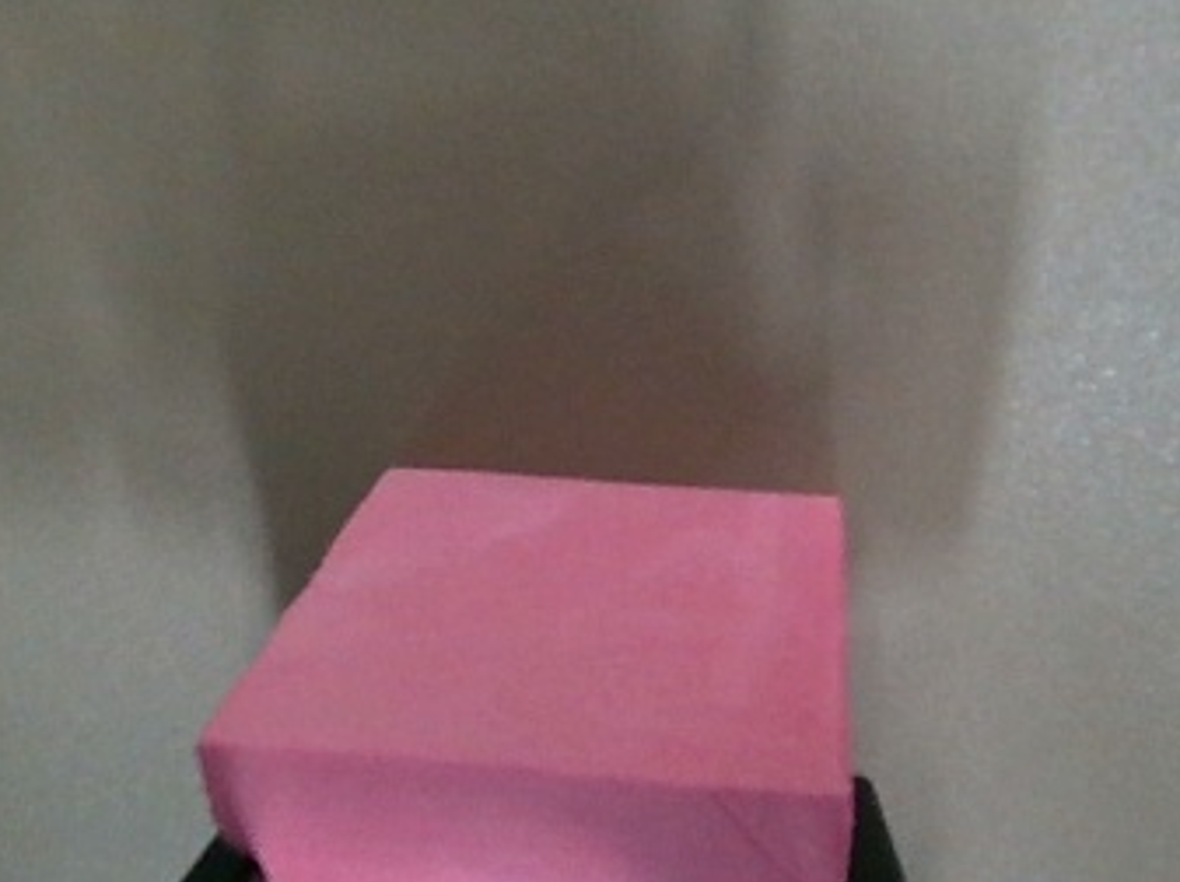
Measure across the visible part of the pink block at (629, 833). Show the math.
True size ≈ 5.7 cm
Endpoints: (229, 833), (845, 833)
Apparent size = 845 - 229 = 616 px
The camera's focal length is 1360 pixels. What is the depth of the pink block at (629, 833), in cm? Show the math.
Depth = focal length · true size / apparent size = 1360 · 5.7 / 616 = 12.6 cm
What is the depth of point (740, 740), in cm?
12.3
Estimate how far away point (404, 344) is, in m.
0.169
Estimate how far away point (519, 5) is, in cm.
15.3
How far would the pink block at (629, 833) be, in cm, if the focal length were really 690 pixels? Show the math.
Depth = focal length · true size / apparent size = 690 · 5.7 / 616 = 6.4 cm
